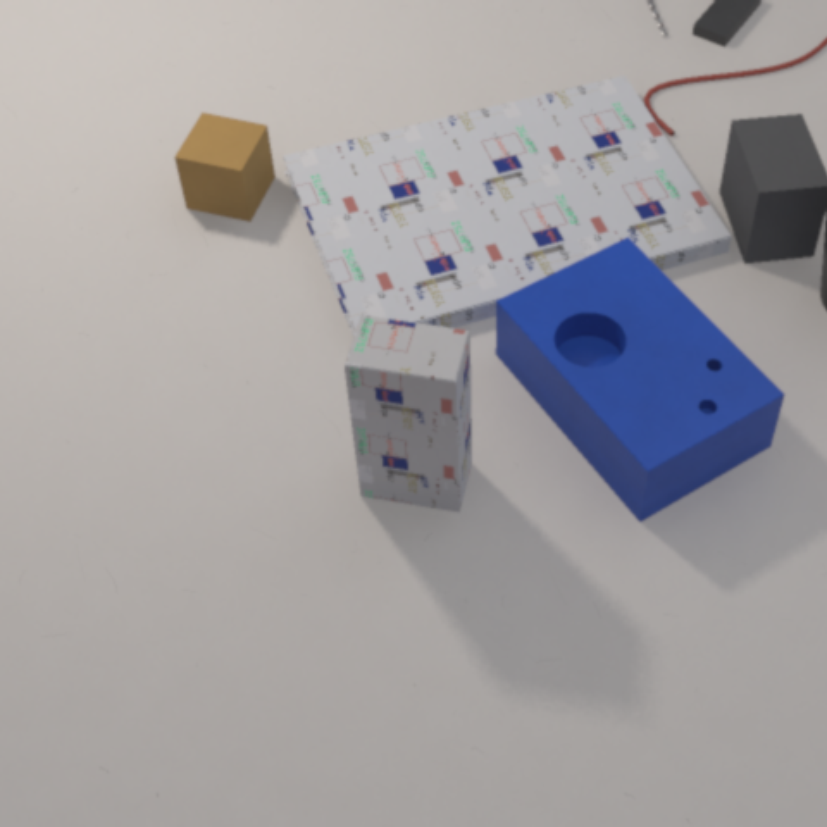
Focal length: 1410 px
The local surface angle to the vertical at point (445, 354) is 90°.
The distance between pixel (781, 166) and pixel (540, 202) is 15.5 cm.
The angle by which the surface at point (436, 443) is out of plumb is 0°.
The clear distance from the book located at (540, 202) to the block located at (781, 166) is 0.7 cm.
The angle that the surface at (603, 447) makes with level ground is 90°.
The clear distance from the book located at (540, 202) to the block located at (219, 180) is 0.7 cm.
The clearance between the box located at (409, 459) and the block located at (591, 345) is 5.5 cm.
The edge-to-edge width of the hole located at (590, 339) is 4.1 cm.
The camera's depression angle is 52°.
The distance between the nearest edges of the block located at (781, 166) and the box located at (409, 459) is 23.3 cm.
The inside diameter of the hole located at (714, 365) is 0.9 cm.
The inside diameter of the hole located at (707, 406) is 1.0 cm.
